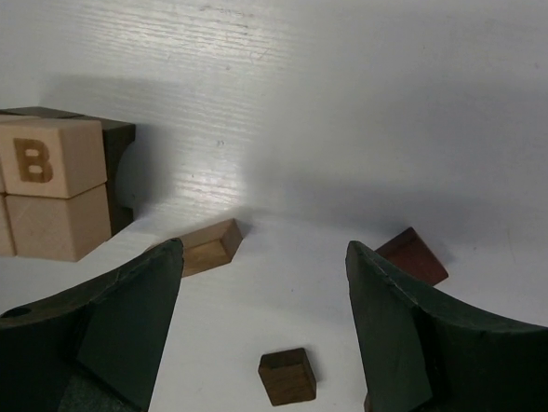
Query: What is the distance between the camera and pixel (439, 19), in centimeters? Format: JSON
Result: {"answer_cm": 16.6}
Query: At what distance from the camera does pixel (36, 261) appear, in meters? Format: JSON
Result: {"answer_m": 0.241}
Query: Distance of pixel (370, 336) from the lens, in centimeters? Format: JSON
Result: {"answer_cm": 11.0}
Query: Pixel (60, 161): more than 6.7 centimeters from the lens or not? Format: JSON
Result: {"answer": true}
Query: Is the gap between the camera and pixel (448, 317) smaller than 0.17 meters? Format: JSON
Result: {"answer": true}
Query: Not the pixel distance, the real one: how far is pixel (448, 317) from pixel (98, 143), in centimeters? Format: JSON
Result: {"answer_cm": 16.1}
